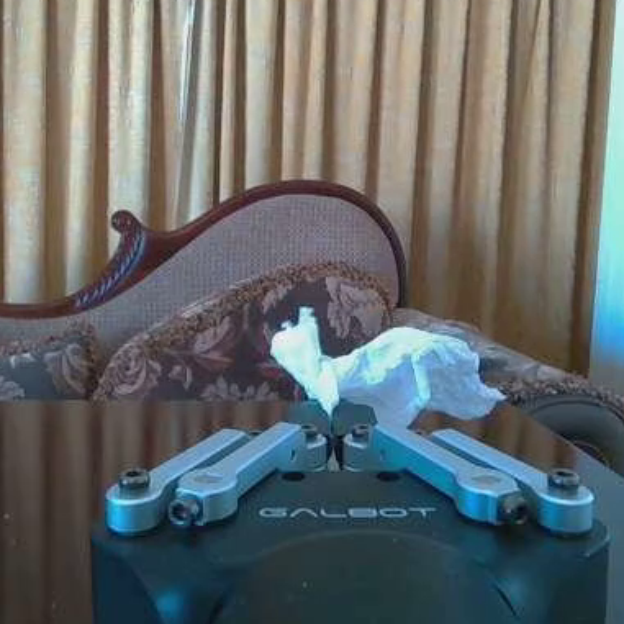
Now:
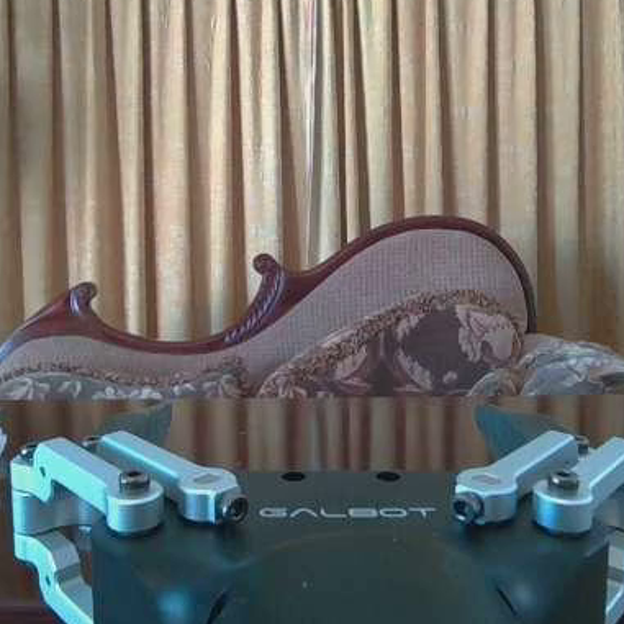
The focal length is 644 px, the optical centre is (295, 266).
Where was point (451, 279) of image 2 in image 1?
[323, 249]
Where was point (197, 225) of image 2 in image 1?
[53, 172]
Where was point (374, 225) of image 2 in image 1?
[248, 186]
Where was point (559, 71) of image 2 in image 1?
[445, 40]
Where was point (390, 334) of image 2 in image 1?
[256, 306]
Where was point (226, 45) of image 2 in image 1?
out of view
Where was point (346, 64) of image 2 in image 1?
[228, 8]
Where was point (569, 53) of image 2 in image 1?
[456, 22]
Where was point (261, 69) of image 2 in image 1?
[133, 3]
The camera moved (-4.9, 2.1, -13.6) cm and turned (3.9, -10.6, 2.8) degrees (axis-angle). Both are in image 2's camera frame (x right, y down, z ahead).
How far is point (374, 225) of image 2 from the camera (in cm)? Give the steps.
Match in image 1: (248, 186)
Lens distortion: small
Corrected for the turn = (248, 186) rotated by (-3.9, 10.6, -2.8) degrees = (365, 230)
Shift in x = 365 - 374 = -9 px, too small to triangulate
Estimated depth ≈ 249.0 cm
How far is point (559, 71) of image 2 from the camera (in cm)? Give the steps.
Match in image 1: (445, 40)
Lens distortion: small
Corrected for the turn = (445, 40) rotated by (-3.9, 10.6, -2.8) degrees = (562, 66)
Shift in y = 66 - 71 = -5 px, too small to triangulate
Estimated depth ≈ 246.9 cm
